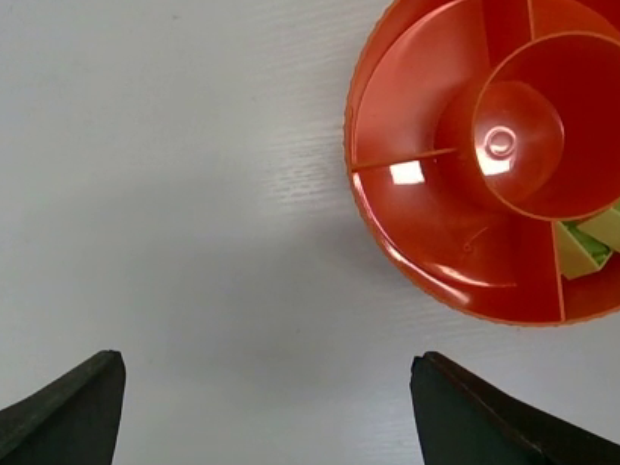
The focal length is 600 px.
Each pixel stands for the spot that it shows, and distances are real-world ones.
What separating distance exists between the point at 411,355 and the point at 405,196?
10.8cm

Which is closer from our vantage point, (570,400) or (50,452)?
(50,452)

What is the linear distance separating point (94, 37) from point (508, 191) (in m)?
0.237

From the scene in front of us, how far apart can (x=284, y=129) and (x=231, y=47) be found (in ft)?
0.172

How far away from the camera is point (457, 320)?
332 millimetres

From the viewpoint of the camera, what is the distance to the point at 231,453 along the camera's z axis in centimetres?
35.0

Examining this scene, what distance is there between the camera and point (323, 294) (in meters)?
0.337

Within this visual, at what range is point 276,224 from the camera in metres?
0.335

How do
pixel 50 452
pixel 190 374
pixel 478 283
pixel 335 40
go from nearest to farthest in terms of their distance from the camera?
pixel 50 452 < pixel 478 283 < pixel 335 40 < pixel 190 374

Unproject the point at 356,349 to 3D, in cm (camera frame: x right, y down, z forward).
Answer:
(2.6, 6.7, 33.8)

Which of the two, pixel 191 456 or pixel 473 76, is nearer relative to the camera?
pixel 473 76

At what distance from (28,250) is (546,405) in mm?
314

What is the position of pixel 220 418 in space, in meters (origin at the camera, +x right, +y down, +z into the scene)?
(-0.054, 0.112, 0.349)

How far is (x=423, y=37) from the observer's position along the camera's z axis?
0.930 ft

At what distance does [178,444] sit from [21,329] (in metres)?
0.120

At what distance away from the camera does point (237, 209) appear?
336 mm

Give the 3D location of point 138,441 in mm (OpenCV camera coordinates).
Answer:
(-106, 129, 354)

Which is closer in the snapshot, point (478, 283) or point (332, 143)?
point (478, 283)

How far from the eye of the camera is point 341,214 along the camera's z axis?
0.332 meters

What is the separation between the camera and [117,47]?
333 millimetres

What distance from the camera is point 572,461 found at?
0.257 feet

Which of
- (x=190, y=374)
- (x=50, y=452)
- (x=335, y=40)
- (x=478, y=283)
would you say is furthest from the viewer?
(x=190, y=374)

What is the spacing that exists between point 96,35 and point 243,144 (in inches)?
4.04
